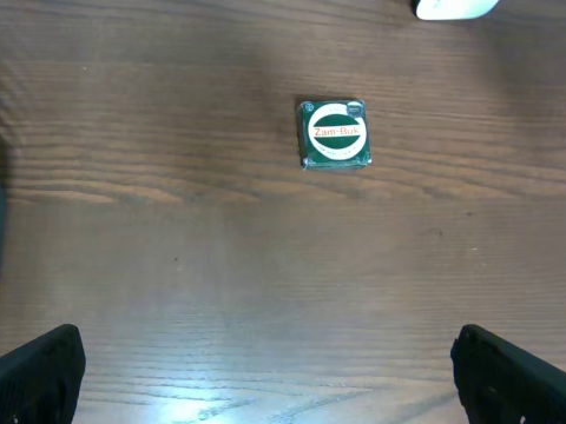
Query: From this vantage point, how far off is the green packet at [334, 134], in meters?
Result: 0.362 m
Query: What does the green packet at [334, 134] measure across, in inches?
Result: 2.5 in
